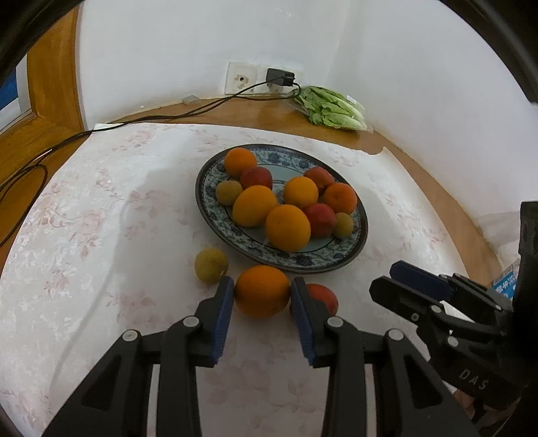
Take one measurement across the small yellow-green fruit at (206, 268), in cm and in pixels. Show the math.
Real span ≈ 2.5 cm
Edge pixels: (197, 278), (223, 252)
Apparent span = √((223 - 197)² + (278 - 252)²) = 37 px
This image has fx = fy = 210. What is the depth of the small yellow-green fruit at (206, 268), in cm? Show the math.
Distance from the camera = focal length × real span / apparent span = 210 × 2.5 / 37 = 14.2 cm
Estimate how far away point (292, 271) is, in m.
0.139
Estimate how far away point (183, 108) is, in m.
0.349
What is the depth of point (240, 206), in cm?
16.0
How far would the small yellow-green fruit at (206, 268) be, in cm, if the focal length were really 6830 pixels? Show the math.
Distance from the camera = focal length × real span / apparent span = 6830 × 2.5 / 37 = 461.5 cm
